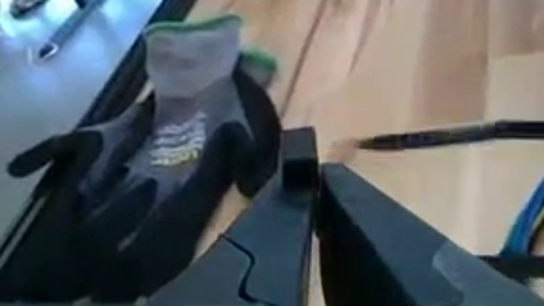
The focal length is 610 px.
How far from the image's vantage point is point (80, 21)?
338.7 centimetres

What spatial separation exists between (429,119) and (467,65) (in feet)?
0.160

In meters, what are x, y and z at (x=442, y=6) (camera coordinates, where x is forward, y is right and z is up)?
(0.425, 0.120, 0.104)

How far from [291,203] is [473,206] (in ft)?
0.773

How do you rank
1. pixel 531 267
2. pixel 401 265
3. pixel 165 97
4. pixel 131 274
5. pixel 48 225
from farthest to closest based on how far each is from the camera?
pixel 165 97 → pixel 48 225 → pixel 131 274 → pixel 531 267 → pixel 401 265

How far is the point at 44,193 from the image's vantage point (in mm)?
424

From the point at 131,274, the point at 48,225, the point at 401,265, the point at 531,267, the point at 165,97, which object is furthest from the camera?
the point at 165,97

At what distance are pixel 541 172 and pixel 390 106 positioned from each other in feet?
0.339

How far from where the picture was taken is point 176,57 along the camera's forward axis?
1.491ft

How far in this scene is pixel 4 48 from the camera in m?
3.558

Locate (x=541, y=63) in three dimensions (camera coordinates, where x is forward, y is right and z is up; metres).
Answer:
(0.349, 0.154, 0.052)

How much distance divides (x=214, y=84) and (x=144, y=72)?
0.093 meters

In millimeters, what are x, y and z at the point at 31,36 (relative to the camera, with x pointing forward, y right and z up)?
(3503, -1417, 682)

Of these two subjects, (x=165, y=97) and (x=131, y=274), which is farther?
(x=165, y=97)

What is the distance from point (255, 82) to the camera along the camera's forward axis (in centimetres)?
43.1

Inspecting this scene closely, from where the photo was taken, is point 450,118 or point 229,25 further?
point 229,25

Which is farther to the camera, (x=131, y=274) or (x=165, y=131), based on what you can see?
(x=165, y=131)

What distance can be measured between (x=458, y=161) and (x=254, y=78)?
0.169m

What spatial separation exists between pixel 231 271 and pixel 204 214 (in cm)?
30.3

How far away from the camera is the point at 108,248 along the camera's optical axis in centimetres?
34.5

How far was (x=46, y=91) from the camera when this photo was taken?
2912mm

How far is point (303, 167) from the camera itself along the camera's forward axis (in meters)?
0.099

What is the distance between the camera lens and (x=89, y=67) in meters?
2.910
